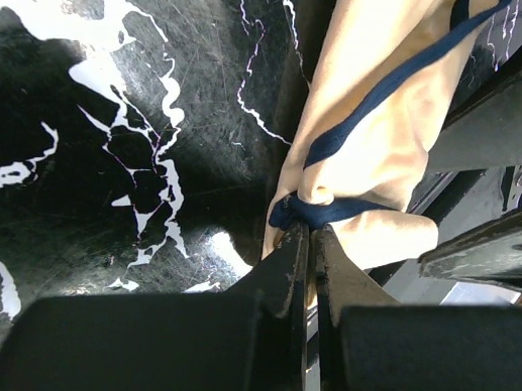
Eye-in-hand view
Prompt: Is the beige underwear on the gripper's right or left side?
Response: right

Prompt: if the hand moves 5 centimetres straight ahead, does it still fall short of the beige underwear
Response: no

